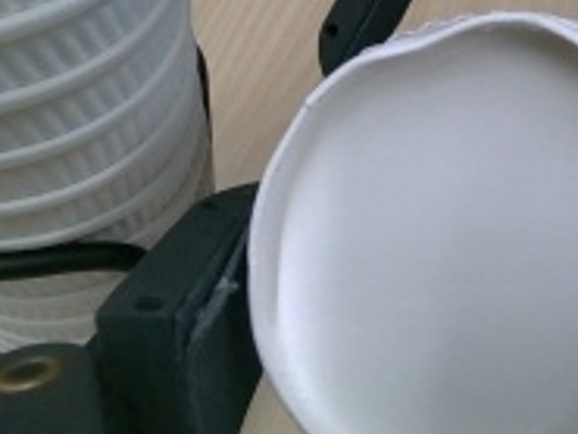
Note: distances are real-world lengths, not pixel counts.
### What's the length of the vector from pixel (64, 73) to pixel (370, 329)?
About 0.072 metres.

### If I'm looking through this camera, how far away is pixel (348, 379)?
About 0.081 metres.

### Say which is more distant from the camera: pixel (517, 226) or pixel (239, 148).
Pixel (239, 148).

